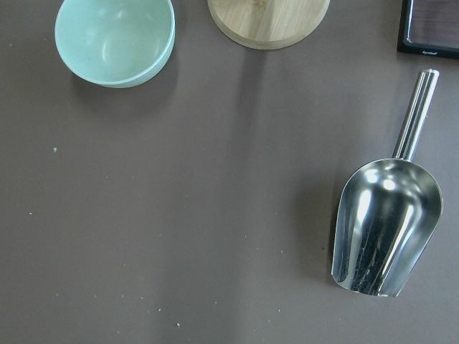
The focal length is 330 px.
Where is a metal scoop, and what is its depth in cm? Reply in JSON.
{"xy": [384, 222], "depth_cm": 34.4}
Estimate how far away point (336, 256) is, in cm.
35.2
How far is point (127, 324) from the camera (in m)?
0.376
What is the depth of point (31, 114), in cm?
41.7
